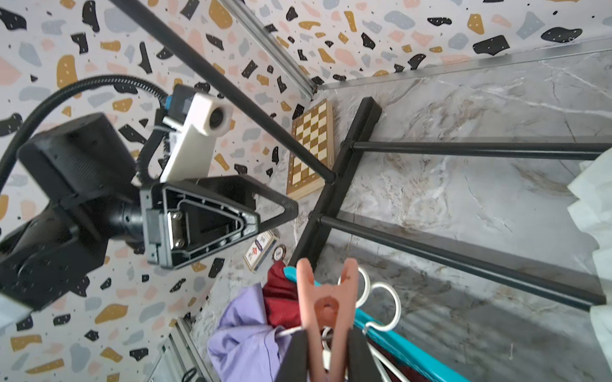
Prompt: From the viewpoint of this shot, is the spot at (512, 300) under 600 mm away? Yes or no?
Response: yes

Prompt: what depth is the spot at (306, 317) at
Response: around 95 mm

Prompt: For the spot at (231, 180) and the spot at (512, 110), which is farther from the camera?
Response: the spot at (512, 110)

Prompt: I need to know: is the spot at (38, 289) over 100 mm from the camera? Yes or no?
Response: yes

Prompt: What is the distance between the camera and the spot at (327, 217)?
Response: around 524 mm

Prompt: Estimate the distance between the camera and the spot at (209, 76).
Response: around 390 mm

